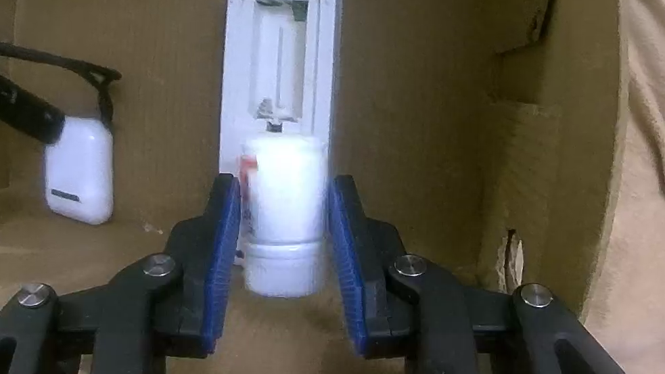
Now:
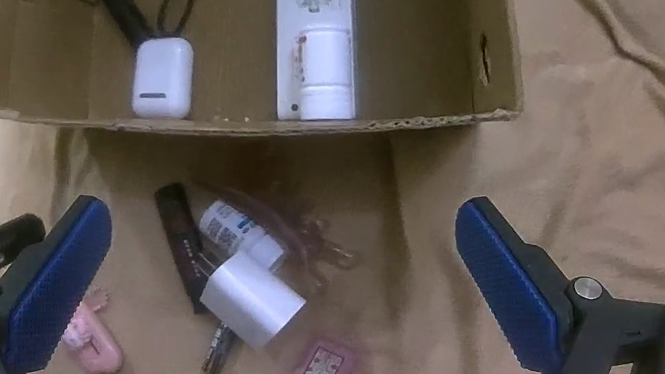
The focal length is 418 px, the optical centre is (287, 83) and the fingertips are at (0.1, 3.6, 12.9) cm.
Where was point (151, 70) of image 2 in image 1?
[63, 169]
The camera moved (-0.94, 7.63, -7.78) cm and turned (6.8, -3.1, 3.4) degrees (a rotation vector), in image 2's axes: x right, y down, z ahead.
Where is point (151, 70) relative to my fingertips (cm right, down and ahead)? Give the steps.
In image 1: (63, 169)
Lens distortion: noticeable, but triangulation still works here
With the camera's turn undone = (63, 169) rotated by (-6.8, 3.1, -3.4) degrees = (91, 232)
Parallax in y = 232 - 70 = 162 px
Pixels from centre = 232 - 83 = 149 px
Depth = (focal length * move down - pixels from centre * move ahead) / parallax = (418 * 7.63 - 149 * (-7.78)) / 162 = (3189.34 - (-1159.22)) / 162 = 4348.56 / 162 = 26.8 cm
Right of the camera: about -9.1 cm
Down from the camera: about -0.9 cm
Offset = (right, down, depth) - fingertips = (-9.1, -0.9, 26.8) - (0.1, 3.6, 12.9) = (-9.2, -4.5, 13.9) cm
Between the fingers? no
